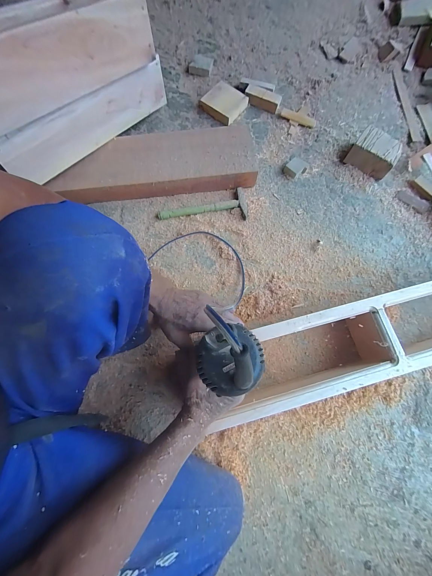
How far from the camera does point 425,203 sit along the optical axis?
63.4 centimetres

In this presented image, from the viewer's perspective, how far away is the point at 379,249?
2.005 feet

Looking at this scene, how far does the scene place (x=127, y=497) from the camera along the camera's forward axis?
10.72 inches

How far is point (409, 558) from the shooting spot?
438mm

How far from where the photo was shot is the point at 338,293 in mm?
576

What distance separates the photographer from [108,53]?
478 mm

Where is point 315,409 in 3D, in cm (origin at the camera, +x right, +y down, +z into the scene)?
(21.6, 26.3, 49.5)

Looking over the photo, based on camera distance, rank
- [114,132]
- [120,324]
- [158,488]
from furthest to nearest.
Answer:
[114,132] > [158,488] > [120,324]

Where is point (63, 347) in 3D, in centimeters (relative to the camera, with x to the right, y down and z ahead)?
(-12.8, 5.0, 19.2)

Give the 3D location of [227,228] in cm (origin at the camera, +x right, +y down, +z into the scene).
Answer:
(3.2, -16.2, 61.6)

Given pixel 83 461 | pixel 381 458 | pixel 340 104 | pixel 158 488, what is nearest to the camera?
pixel 158 488

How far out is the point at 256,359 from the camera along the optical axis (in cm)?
23.5

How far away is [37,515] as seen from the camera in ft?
0.964

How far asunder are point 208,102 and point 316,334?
2.425 feet

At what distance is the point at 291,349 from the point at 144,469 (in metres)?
0.375

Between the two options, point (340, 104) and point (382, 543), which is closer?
point (382, 543)

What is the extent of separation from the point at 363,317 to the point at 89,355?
1.864 feet

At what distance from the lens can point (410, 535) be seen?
44.7 cm

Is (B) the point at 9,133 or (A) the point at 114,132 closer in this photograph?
(B) the point at 9,133

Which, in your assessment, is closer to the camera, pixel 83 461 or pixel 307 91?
pixel 83 461

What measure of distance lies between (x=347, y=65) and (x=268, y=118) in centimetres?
35.6

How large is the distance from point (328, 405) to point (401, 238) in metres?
0.480

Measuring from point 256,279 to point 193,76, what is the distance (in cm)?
73.1
